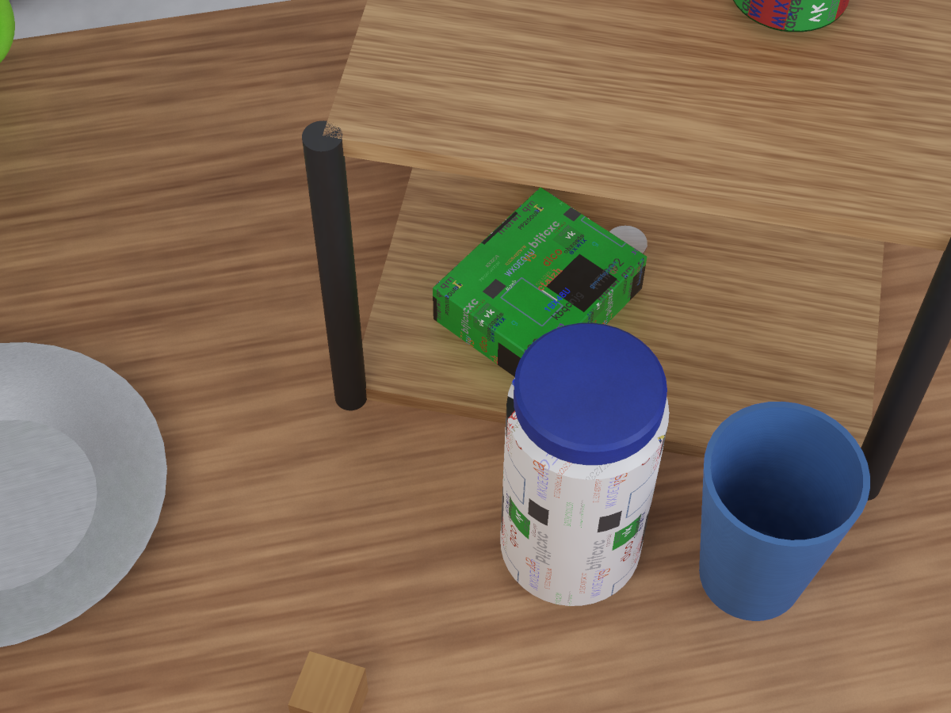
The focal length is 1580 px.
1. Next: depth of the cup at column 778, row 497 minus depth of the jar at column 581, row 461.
It's 11.1 cm farther away.
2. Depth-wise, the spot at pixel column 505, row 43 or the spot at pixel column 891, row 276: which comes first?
The spot at pixel column 505, row 43 is the nearer one.
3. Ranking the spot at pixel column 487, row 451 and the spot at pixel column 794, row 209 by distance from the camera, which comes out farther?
The spot at pixel column 487, row 451, it's more distant.
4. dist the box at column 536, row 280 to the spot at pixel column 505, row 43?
Straight line: 16.4 cm.
